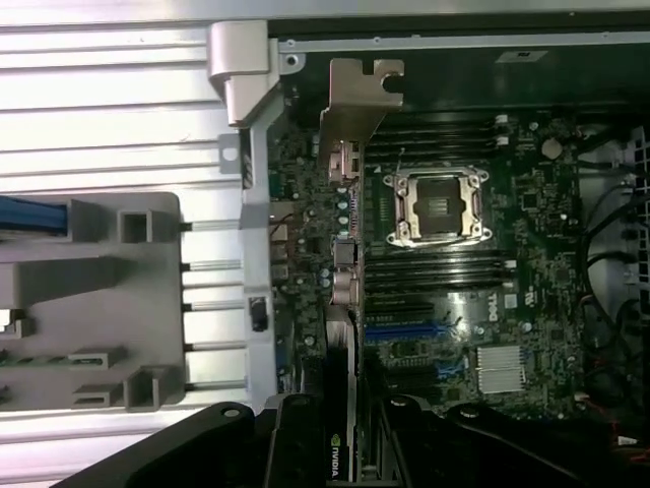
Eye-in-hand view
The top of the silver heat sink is 2.1 centimeters above the table.
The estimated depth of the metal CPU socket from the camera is 38.0 centimeters.
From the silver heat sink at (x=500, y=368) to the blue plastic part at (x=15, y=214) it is 43.5 centimeters.
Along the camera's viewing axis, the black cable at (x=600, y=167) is 39.9 centimeters out.
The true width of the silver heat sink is 4.3 centimeters.
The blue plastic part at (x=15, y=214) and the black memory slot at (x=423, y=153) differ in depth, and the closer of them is the blue plastic part.
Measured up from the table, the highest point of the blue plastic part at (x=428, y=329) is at 1.9 centimeters.
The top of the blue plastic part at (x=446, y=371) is 2.1 centimeters above the table.
